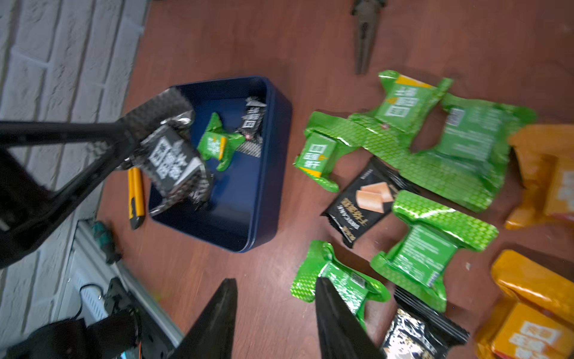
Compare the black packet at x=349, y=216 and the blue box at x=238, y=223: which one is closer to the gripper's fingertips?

the black packet

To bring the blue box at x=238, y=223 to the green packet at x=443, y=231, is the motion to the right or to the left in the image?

right

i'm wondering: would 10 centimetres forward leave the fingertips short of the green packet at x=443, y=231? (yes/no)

no

